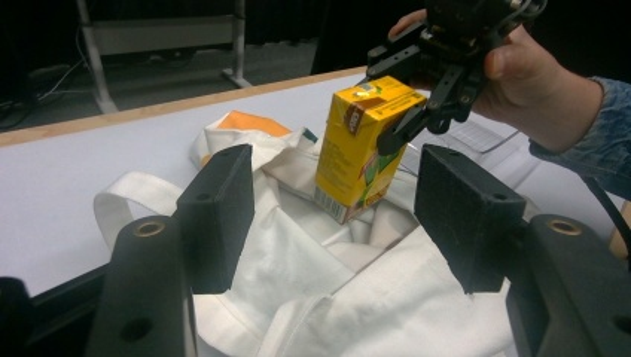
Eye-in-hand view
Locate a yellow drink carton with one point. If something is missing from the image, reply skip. (359, 145)
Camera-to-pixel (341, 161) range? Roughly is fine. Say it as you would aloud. two hundred forty-six millimetres
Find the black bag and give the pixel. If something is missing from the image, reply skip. skip
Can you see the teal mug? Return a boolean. false
